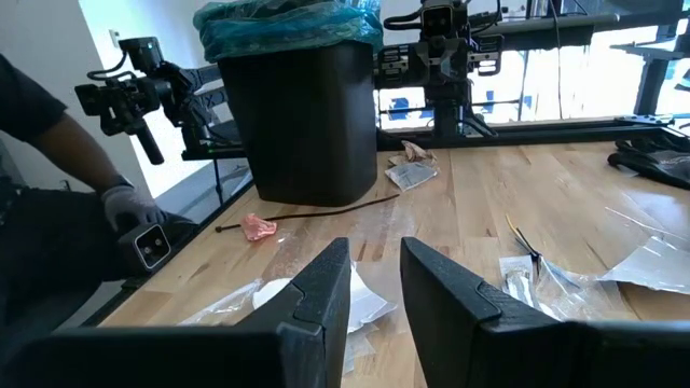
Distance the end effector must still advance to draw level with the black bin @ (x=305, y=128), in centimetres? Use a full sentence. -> Counting only the direction the gripper points, the black bin @ (x=305, y=128) is ahead of the jaw tips by 38.2 cm.
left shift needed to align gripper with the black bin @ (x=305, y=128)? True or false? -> True
